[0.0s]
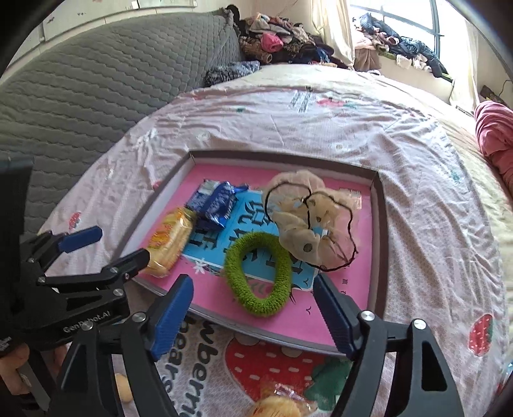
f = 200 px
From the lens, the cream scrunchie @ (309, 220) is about 18.4 centimeters away.
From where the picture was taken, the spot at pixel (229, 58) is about 97.9 centimeters away.
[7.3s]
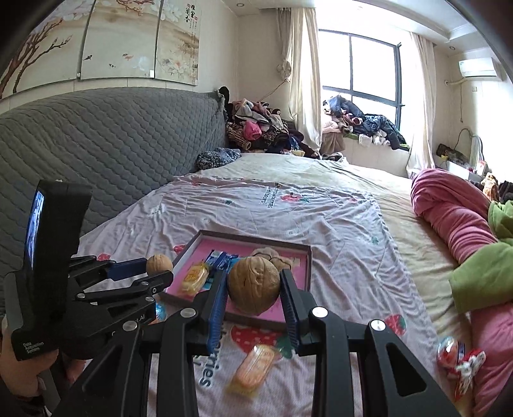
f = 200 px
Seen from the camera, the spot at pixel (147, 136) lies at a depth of 84.0 centimeters.
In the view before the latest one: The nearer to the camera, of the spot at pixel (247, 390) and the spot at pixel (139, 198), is the spot at pixel (247, 390).
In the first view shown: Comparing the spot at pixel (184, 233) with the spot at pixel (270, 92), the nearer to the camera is the spot at pixel (184, 233).
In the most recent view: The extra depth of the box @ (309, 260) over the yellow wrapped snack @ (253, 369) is 22.9 centimeters.
